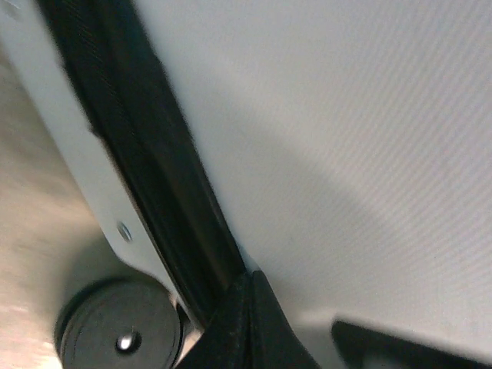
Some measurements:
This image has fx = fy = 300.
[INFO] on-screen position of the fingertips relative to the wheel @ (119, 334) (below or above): above
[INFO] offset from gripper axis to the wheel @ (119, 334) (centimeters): 7.4 to the left and 8.1 down
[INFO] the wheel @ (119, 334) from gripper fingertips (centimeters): 11.8
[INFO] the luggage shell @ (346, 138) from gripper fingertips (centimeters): 5.9
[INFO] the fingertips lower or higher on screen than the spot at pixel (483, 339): higher
